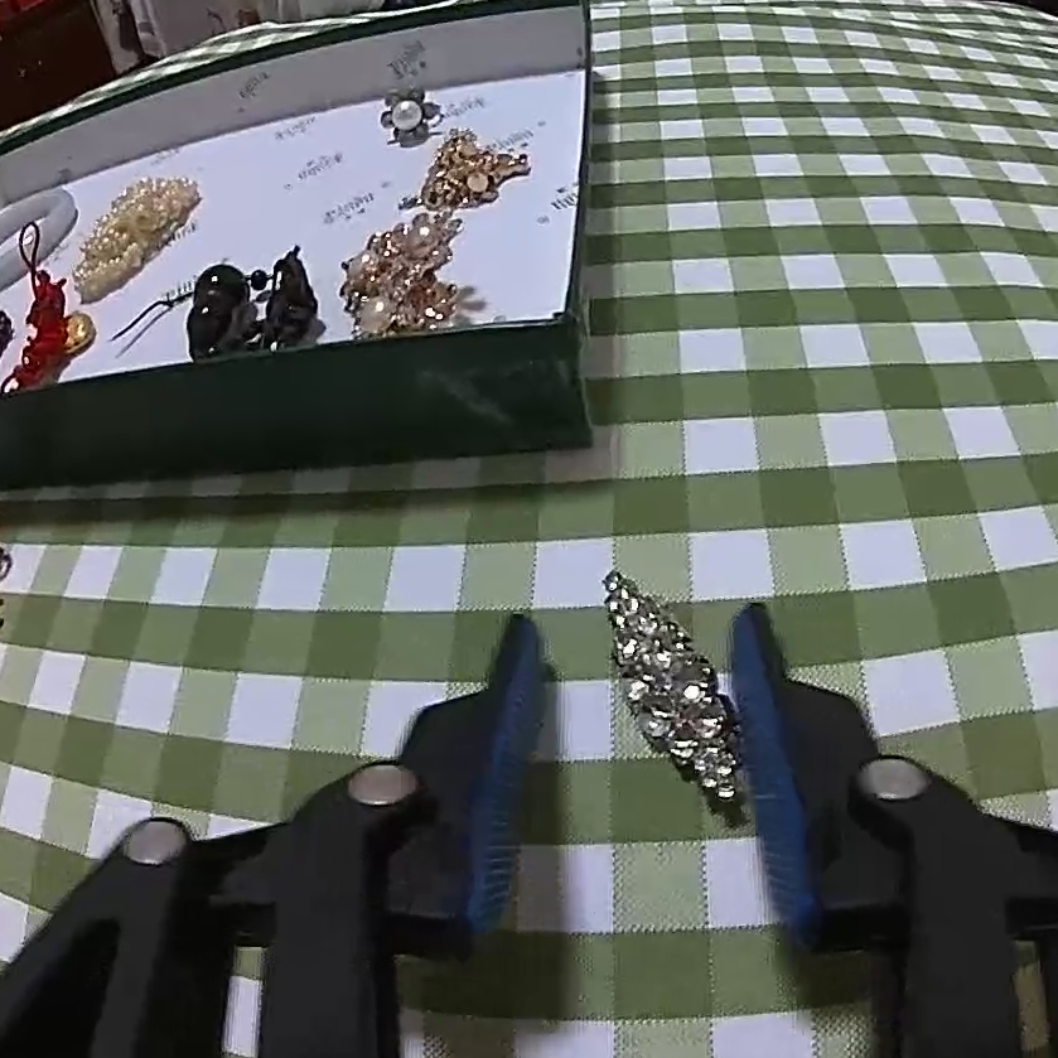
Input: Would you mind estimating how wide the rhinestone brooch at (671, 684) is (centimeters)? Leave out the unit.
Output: 1.5
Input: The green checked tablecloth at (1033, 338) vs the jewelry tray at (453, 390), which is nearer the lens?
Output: jewelry tray
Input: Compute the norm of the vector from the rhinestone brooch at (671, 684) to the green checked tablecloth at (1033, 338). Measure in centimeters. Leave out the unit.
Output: 12.6
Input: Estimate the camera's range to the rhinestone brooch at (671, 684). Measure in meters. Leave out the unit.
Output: 0.121
